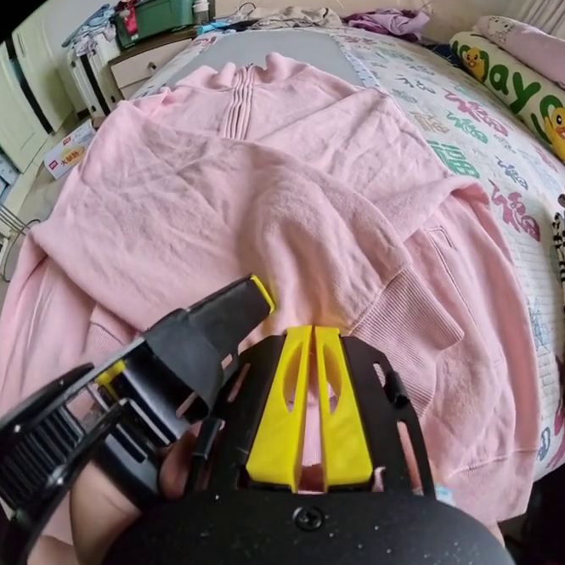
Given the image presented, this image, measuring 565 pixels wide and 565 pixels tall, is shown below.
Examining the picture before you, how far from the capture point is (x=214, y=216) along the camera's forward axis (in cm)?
23.9

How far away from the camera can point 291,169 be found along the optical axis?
0.231m

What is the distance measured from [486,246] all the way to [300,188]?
24.3cm

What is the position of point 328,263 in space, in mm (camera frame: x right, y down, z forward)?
(35, -15, 188)

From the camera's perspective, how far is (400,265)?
18.5 centimetres

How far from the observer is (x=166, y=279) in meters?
0.206

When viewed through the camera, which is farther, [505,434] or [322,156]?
[322,156]

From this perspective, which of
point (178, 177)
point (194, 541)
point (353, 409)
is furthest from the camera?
point (178, 177)

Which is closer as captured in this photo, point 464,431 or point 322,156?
point 464,431

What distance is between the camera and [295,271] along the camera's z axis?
19.4cm

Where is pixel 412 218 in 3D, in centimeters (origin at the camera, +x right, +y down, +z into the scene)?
(12.9, -7.1, 22.5)

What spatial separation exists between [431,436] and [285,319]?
15.4 cm

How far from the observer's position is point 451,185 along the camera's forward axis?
0.262 meters

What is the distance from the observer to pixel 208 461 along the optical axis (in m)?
0.056

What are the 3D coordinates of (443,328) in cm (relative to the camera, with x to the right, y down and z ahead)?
(13.6, 3.3, 17.3)

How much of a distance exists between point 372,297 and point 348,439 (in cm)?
13.8

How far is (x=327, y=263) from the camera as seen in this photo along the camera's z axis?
189 mm

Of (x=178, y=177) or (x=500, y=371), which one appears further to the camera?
(x=178, y=177)

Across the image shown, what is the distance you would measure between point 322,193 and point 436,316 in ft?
0.480

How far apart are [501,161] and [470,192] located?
0.877 ft

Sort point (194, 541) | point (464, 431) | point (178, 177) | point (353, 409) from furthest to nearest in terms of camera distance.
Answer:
point (178, 177)
point (464, 431)
point (353, 409)
point (194, 541)

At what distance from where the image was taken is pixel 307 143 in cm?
30.4

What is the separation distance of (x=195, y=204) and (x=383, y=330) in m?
0.221
